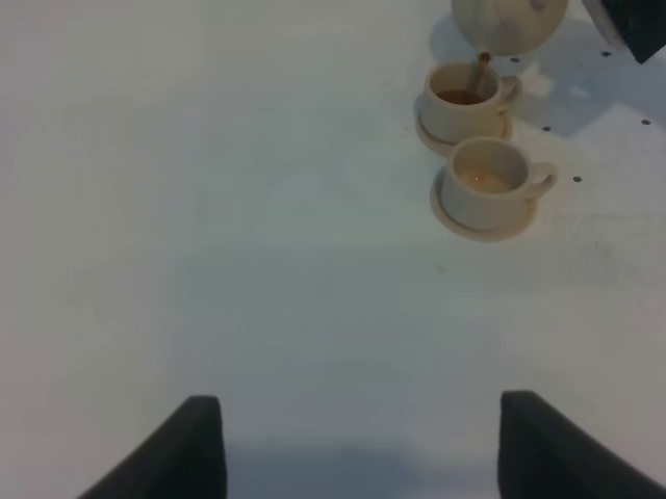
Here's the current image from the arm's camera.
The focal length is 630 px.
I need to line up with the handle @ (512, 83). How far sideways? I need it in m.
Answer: right: 0.119
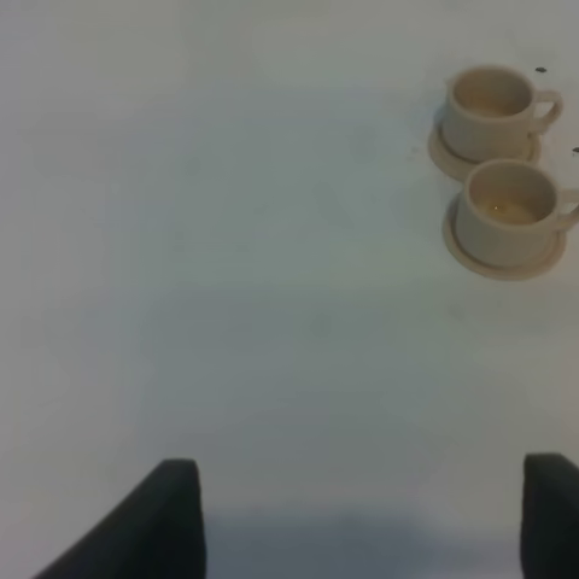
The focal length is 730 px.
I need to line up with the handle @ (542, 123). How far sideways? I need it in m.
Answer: right: 0.126
